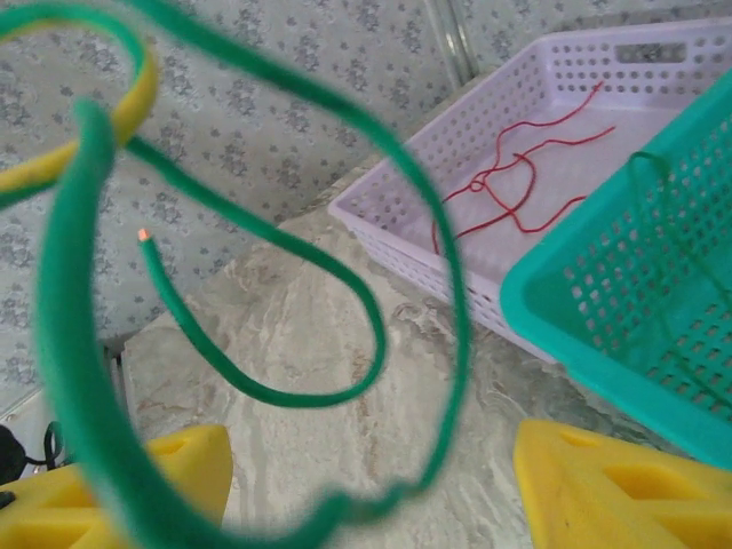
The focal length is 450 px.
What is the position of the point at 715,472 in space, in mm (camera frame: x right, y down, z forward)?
(53, 30, 67)

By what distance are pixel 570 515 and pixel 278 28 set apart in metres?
0.675

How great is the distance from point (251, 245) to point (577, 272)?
550 mm

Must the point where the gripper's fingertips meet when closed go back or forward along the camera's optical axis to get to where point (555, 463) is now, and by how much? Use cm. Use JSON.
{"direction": "back", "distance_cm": 1.8}

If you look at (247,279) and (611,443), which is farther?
(247,279)

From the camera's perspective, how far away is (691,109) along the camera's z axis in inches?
10.79

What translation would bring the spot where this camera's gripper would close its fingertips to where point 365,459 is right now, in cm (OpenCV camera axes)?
(-0.3, 9.8, 22.8)

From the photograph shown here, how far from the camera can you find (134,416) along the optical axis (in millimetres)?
477

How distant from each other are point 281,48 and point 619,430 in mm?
605

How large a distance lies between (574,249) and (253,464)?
291 mm

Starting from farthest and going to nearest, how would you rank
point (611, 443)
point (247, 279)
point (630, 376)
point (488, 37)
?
1. point (488, 37)
2. point (247, 279)
3. point (630, 376)
4. point (611, 443)

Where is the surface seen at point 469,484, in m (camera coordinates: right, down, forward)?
(0.064, 0.131, 0.278)

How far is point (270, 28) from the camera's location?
1.978 ft

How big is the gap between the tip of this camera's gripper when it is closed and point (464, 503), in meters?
0.215

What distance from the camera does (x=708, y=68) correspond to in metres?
0.399

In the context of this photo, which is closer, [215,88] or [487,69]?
[215,88]

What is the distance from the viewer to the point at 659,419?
161mm

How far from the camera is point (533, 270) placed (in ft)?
0.781

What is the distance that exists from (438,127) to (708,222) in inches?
10.47

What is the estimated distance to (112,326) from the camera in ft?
2.118

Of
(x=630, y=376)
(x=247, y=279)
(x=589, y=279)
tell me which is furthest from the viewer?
(x=247, y=279)

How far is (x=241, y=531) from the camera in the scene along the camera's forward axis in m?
0.321

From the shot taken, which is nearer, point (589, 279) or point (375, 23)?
point (589, 279)

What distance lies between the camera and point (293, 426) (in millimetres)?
373

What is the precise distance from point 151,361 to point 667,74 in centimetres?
63.8

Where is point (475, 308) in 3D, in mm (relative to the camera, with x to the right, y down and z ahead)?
(82, 25, 342)

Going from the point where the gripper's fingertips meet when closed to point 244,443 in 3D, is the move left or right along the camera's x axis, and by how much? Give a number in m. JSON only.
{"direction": "left", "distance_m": 0.107}
